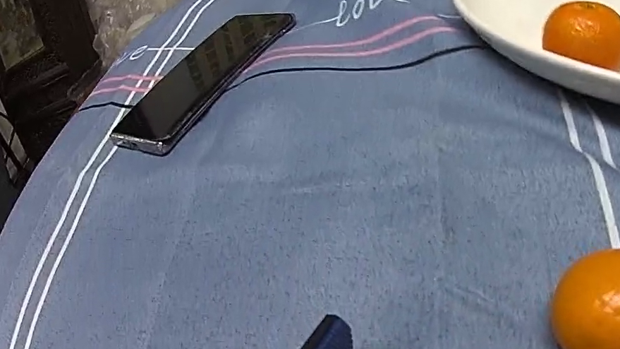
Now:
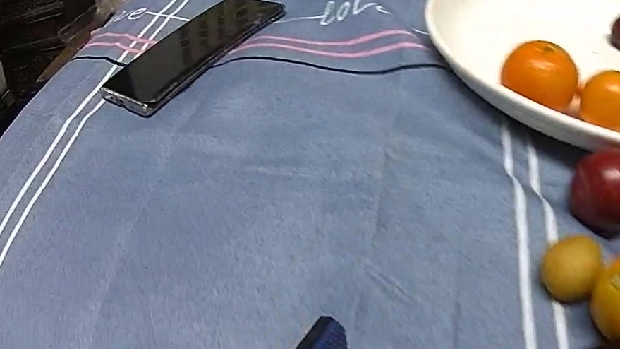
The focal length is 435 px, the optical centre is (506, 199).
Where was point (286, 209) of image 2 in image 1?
[335, 229]
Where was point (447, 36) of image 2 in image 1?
[478, 11]
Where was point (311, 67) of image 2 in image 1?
[335, 71]
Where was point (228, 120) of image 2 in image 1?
[254, 142]
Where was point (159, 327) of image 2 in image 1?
out of view
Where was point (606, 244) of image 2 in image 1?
out of view
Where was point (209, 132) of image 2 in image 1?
[234, 159]
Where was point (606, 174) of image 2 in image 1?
out of view
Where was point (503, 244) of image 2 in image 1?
[590, 229]
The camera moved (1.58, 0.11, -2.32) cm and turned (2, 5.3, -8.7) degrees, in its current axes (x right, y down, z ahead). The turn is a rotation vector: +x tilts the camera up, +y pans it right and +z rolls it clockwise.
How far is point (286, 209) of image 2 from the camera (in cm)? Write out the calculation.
Same point in image 1: (335, 229)
Lens distortion: too large to triangulate
Depth ≈ 17.9 cm
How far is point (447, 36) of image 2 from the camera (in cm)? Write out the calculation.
Same point in image 1: (478, 11)
Lens distortion: too large to triangulate
Depth ≈ 27.2 cm
